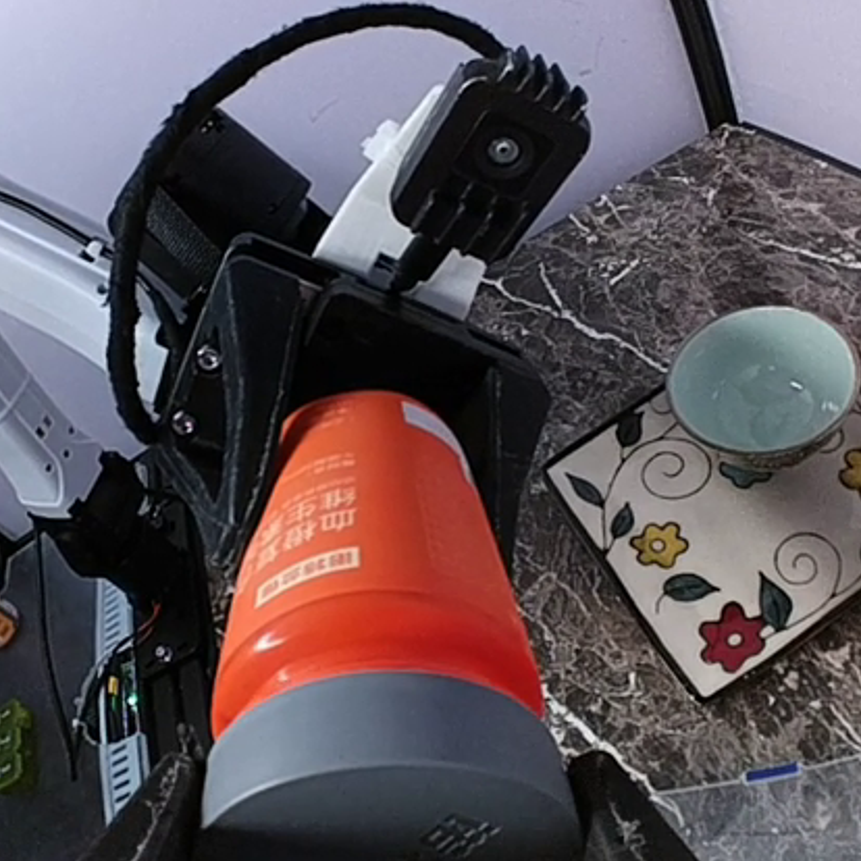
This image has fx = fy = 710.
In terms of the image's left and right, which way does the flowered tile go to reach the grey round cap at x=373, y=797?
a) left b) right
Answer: a
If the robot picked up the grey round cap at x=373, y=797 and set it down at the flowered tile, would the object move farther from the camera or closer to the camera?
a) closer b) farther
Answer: b
